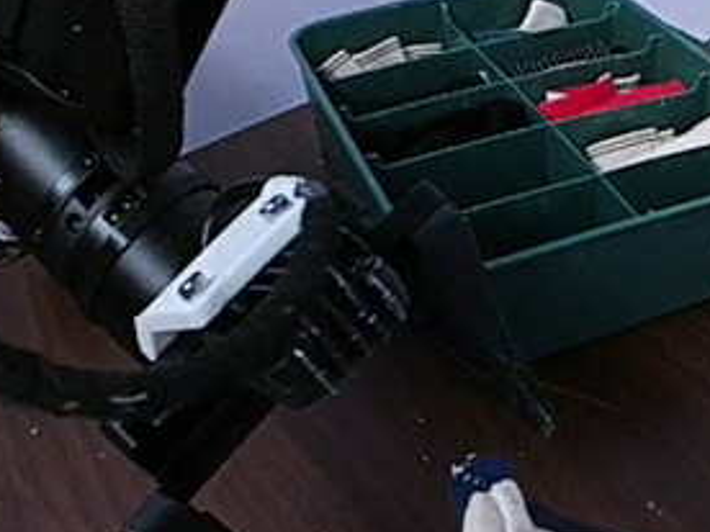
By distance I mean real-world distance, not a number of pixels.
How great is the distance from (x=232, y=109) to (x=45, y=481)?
39.6 centimetres

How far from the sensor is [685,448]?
0.387 meters

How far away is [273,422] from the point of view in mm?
443

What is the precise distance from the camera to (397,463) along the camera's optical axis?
1.346ft

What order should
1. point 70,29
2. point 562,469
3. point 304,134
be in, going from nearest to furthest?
point 70,29 < point 562,469 < point 304,134

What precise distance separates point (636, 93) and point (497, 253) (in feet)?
0.533

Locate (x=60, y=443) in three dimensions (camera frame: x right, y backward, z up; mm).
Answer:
(-165, -459, -91)

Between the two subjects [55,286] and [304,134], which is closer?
[55,286]

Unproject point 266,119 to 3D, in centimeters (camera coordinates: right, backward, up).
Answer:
(-7.3, -69.6, 11.7)

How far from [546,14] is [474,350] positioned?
434mm

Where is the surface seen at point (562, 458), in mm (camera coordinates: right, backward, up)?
(97, -395, -91)

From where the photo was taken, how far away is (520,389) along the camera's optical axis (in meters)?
0.274

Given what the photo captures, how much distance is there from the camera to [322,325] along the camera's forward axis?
0.572 feet

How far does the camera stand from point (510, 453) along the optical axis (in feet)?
1.324

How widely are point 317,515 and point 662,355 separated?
0.642ft

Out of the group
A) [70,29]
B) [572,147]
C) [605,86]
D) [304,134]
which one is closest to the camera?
[70,29]

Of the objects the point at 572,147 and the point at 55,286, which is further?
the point at 55,286

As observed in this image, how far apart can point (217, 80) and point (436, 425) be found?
410 millimetres

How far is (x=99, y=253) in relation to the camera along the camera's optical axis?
255 millimetres

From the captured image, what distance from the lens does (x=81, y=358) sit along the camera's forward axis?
0.508 meters

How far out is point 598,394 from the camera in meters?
0.422

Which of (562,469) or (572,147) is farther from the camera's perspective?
(572,147)

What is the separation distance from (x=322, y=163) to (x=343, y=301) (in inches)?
18.16
